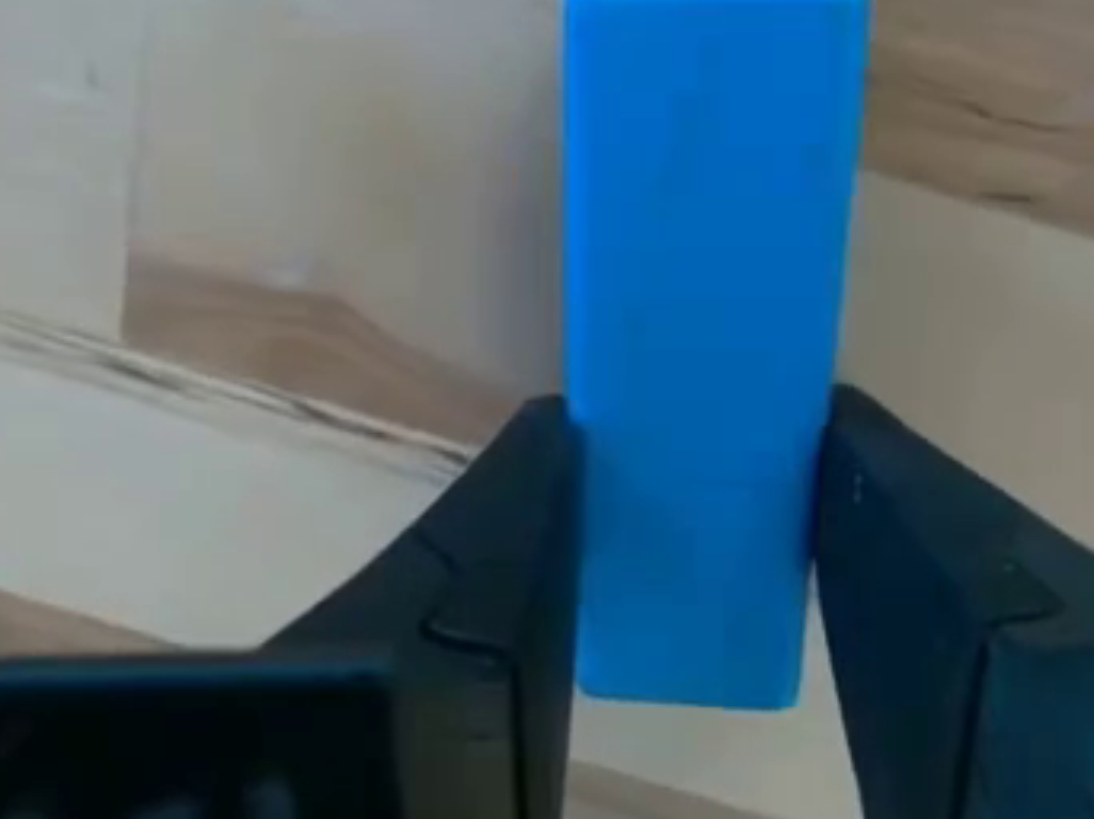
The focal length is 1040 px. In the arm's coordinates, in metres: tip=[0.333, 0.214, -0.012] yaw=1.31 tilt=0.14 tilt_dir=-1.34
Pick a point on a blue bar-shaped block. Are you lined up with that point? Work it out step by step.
Blue bar-shaped block: pixel (714, 260)
Where the gripper would land: (687, 439)
Gap right in the image ≈ 0.002 m
Gap up in the image ≈ 0.027 m
Image right, in the arm's axes = (cos(yaw), sin(yaw)) = (cos(1.31), sin(1.31)) = (0.258, 0.966)
Image up, in the arm's axes = (-sin(yaw), cos(yaw)) = (-0.966, 0.258)
Move = gap right × image right + gap up × image up = 0.002 × (0.258, 0.966) + 0.027 × (-0.966, 0.258) = (-0.026, 0.009) m
New position = tip + move = (0.333, 0.214) + (-0.026, 0.009) = (0.307, 0.223) m
Distance to move = √((-0.026)² + 0.009²) = 0.028 m
Lined up (within 0.02 m)? 0.028 ≥ 0.02, so no
